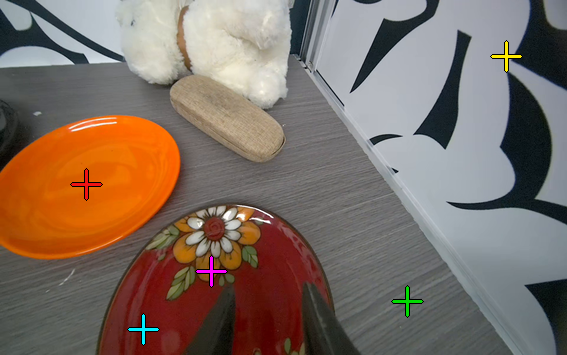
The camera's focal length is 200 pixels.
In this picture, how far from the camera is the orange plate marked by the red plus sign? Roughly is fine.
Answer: 20 cm
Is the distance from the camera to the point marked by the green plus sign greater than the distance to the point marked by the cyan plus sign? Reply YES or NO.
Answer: YES
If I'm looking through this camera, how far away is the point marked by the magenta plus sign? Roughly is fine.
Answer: 16 cm
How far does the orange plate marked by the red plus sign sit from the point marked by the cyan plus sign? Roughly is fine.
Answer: 15 cm
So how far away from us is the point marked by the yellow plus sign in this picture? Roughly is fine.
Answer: 19 cm
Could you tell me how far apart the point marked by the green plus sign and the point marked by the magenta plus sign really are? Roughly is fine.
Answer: 17 cm
